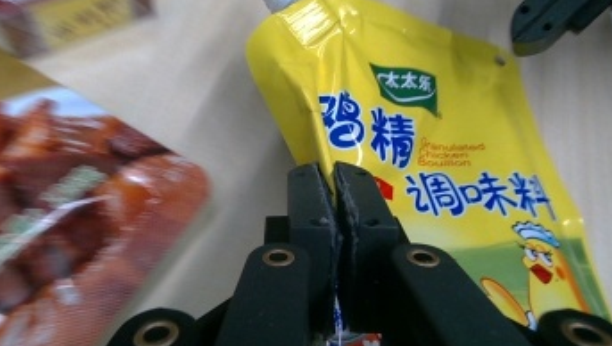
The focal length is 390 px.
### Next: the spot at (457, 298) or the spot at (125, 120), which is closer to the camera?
The spot at (457, 298)

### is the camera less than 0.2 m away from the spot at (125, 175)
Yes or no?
Yes

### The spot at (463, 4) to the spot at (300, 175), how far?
0.181 m

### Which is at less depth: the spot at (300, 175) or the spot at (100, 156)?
The spot at (300, 175)

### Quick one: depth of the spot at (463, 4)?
0.221 m

